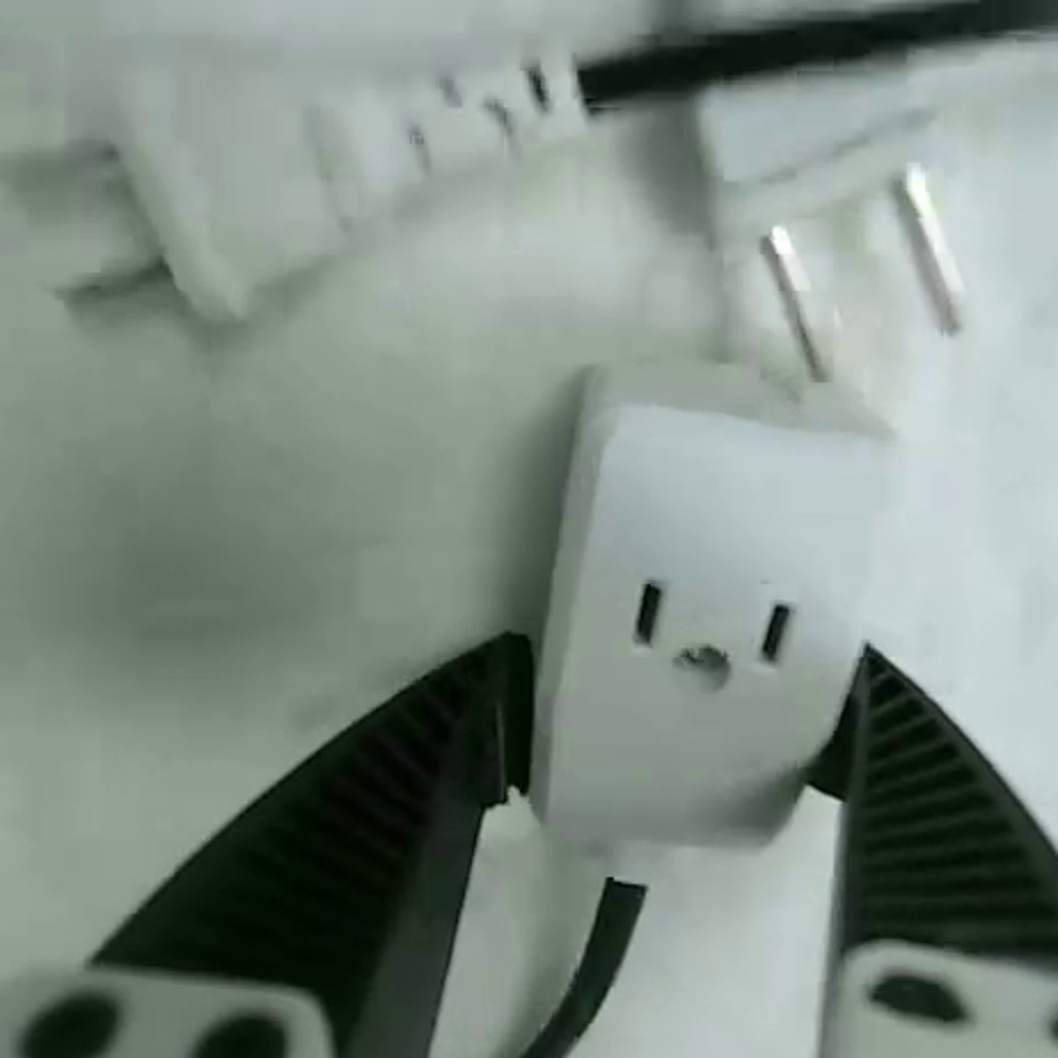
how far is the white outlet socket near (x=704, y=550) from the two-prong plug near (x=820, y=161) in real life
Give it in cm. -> 3.8 centimetres.
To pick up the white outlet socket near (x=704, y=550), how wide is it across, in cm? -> 3.2 centimetres.
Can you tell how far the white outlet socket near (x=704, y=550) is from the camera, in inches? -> 4.0 inches.
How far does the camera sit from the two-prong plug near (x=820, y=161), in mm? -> 96 millimetres.
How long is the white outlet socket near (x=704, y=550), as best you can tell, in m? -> 0.053 metres.
